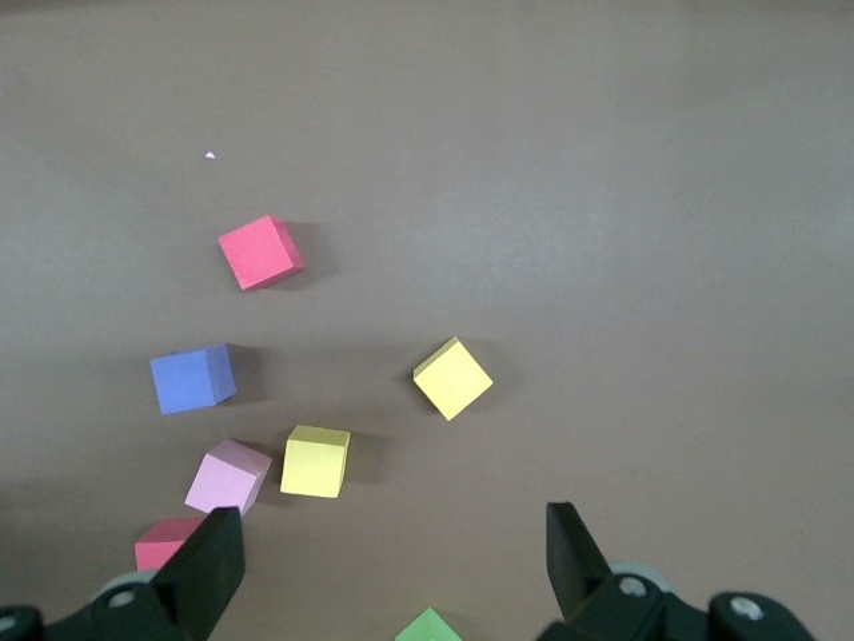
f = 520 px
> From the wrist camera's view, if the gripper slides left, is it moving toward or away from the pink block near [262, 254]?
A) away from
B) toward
B
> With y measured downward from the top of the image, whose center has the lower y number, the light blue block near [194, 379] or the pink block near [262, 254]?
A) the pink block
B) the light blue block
A
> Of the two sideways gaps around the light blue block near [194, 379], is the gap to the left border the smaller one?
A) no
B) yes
B
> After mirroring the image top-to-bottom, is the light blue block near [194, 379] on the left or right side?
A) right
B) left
B
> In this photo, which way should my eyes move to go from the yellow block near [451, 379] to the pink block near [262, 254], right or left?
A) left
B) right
A
